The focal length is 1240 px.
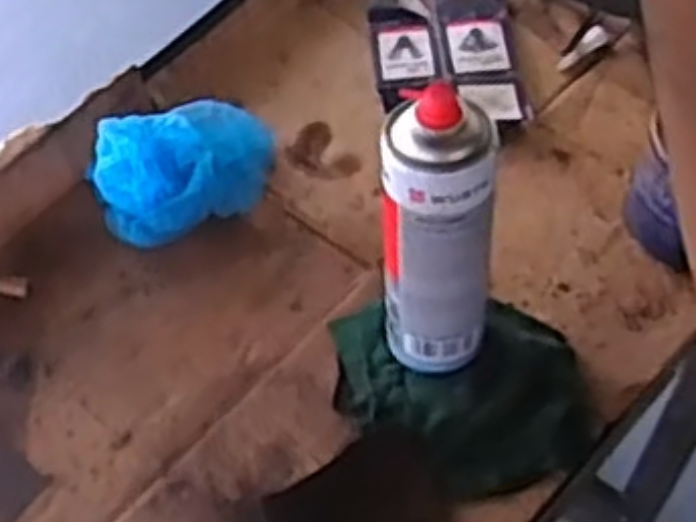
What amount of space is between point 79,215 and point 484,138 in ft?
1.16

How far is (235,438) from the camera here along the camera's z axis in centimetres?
83.1

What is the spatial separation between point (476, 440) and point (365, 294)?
129mm

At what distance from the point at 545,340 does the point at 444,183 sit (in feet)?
0.60

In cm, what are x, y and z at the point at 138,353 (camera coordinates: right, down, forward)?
(-14.7, 6.5, 86.8)

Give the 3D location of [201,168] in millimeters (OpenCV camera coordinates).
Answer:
(-108, -68, 918)

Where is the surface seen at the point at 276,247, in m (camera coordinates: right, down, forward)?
(-0.053, -0.010, 0.922)

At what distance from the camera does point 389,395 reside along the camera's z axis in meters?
0.83

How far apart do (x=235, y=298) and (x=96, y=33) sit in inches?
55.30

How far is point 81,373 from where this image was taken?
0.86 m

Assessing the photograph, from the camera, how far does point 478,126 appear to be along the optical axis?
0.71 m

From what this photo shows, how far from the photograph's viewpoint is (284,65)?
103.1cm

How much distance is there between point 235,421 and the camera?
0.84 m

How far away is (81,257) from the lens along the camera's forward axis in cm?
91.5

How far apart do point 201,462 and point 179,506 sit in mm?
34

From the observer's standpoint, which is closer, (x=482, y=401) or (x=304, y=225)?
(x=482, y=401)

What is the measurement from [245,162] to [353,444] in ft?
0.81

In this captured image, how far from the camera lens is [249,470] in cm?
81.8

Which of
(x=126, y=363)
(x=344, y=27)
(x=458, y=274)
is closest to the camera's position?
(x=458, y=274)

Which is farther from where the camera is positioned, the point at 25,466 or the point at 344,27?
the point at 344,27

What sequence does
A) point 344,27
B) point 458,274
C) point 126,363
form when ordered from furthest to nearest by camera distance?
point 344,27
point 126,363
point 458,274

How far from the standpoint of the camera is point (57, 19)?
2.22m

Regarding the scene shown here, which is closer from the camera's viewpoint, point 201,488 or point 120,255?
point 201,488
